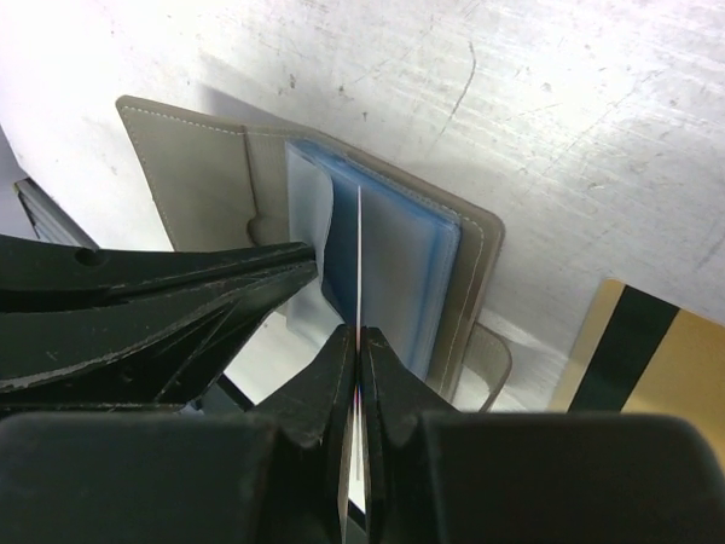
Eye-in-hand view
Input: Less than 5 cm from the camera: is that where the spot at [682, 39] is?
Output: nope
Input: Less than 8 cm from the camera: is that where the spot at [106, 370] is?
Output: nope
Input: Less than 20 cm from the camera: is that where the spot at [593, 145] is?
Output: yep
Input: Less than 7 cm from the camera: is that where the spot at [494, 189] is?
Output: nope
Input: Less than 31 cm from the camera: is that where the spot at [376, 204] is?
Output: yep
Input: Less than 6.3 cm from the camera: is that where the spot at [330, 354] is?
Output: nope
